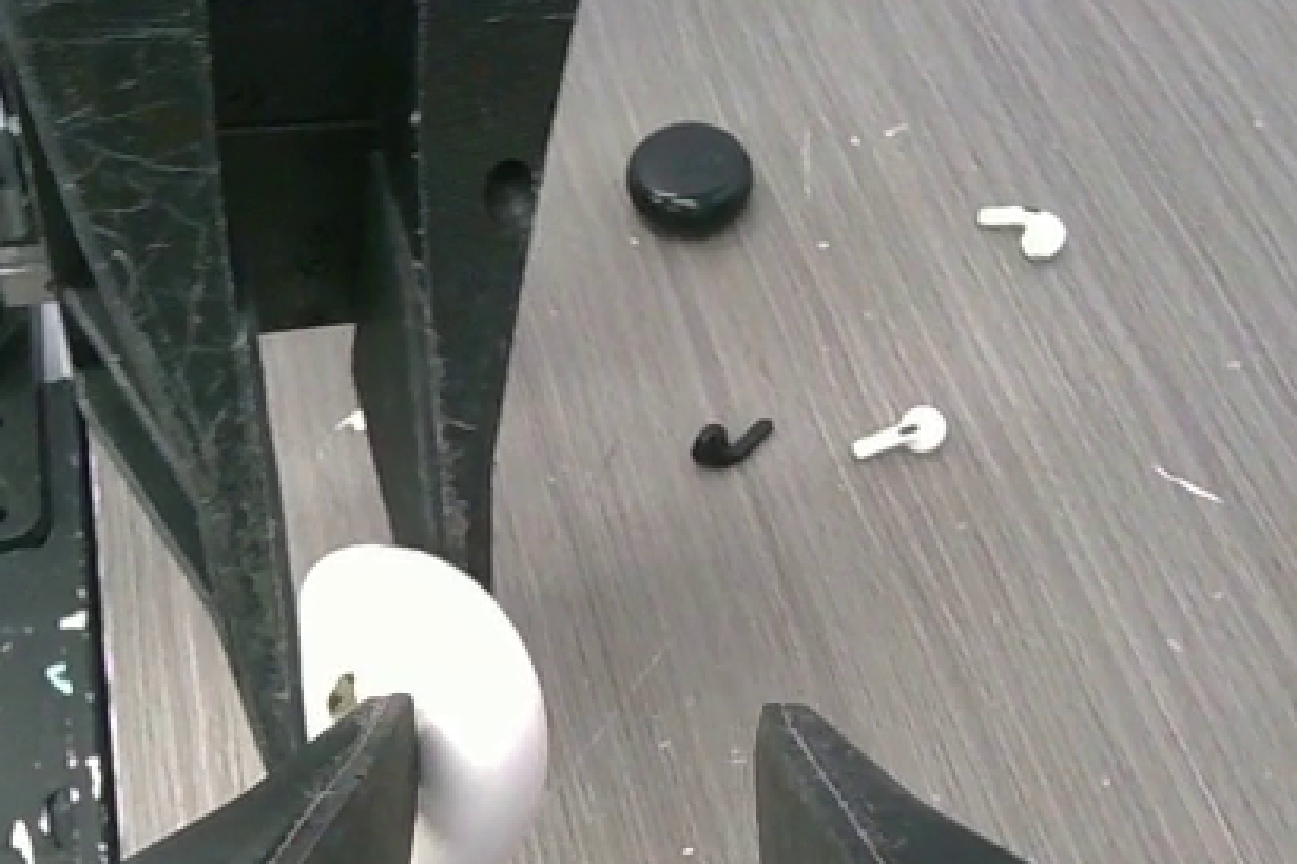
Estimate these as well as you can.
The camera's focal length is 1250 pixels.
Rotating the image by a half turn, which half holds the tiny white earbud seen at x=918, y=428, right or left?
Left
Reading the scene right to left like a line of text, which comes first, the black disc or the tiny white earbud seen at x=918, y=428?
The tiny white earbud
